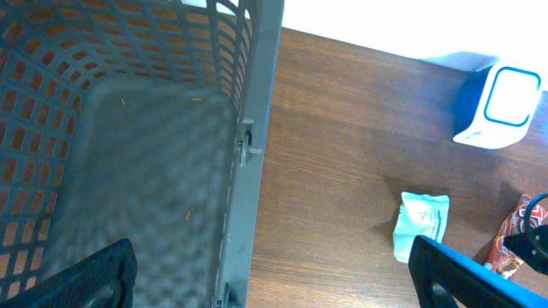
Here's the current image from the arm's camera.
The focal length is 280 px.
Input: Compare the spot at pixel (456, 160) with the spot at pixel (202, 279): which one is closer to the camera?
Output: the spot at pixel (202, 279)
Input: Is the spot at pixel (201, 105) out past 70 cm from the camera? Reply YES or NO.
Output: NO
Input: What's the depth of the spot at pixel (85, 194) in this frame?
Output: 41.3 cm
